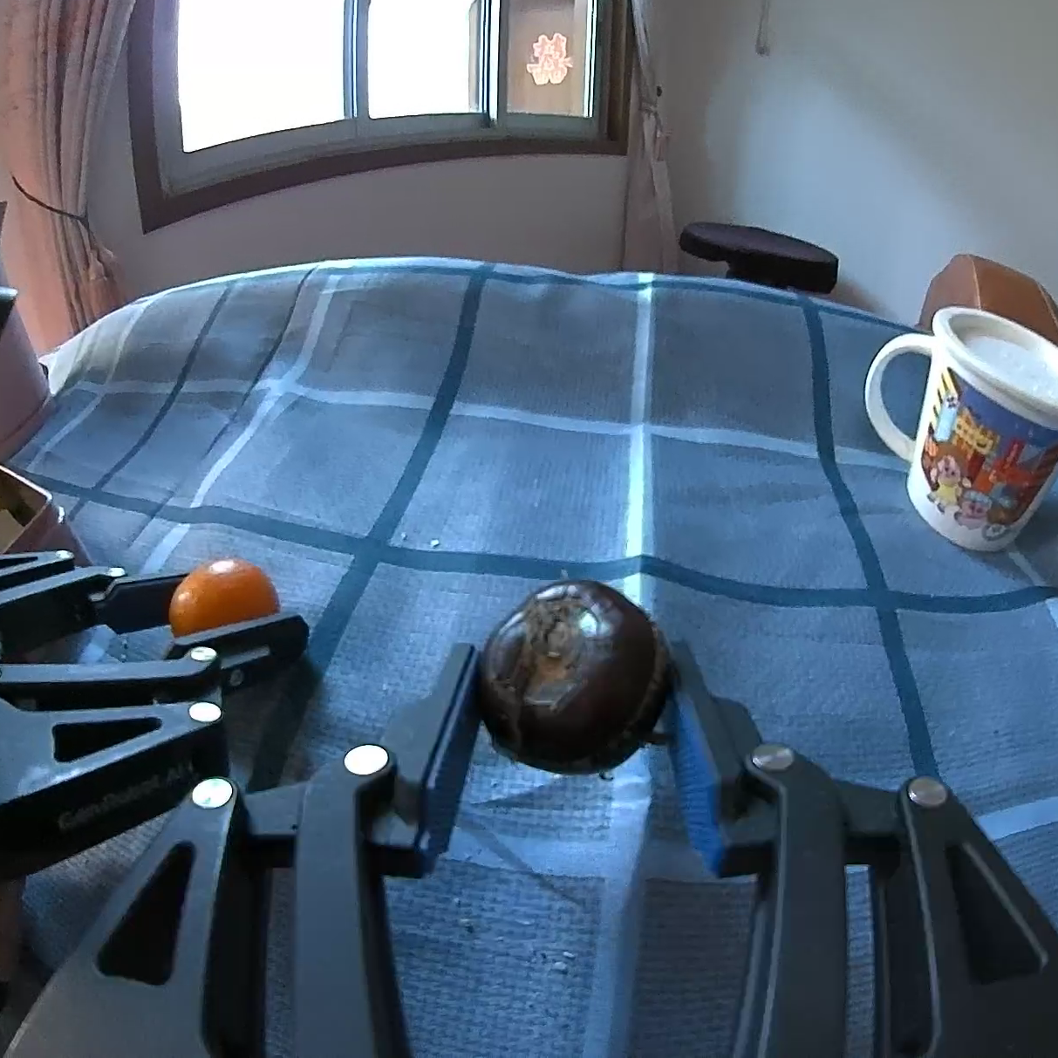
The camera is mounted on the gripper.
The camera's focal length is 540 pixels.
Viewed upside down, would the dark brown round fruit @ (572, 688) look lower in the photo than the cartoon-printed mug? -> No.
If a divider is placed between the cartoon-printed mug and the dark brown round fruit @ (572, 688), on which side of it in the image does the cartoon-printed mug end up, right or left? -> Right.
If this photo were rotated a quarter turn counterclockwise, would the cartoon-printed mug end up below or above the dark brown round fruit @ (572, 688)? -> Above.
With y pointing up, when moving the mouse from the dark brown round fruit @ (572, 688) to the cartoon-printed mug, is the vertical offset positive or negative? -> Positive.
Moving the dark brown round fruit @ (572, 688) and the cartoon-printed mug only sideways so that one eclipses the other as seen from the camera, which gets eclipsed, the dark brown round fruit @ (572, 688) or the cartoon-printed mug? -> The cartoon-printed mug.
